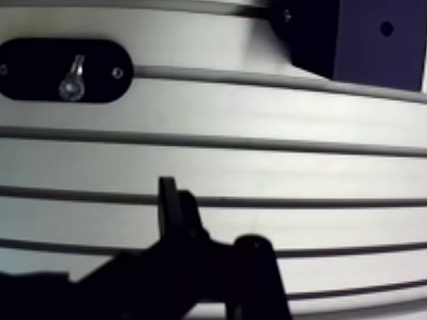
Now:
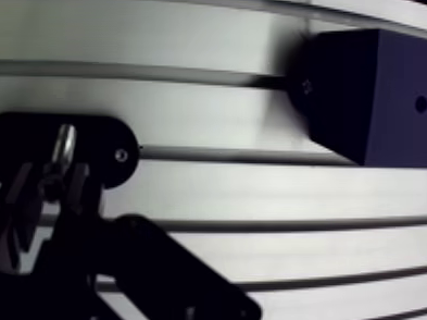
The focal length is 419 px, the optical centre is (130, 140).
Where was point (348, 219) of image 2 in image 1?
[332, 143]
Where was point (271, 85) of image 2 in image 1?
[254, 14]
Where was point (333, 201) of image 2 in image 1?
[316, 125]
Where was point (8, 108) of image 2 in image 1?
[18, 35]
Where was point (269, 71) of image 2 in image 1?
[252, 2]
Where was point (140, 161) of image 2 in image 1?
[134, 79]
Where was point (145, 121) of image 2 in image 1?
[140, 44]
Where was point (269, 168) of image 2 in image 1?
[254, 89]
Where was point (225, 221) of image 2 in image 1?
[215, 138]
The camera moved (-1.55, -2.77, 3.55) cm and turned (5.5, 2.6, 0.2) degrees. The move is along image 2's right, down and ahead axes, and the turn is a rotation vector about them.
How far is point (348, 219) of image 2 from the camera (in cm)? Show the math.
Same point in image 1: (332, 143)
Lens distortion: too large to triangulate
Depth by eye ≈ 28.3 cm
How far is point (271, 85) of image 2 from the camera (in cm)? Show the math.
Same point in image 1: (254, 14)
Lens distortion: too large to triangulate
Depth by eye ≈ 26.6 cm
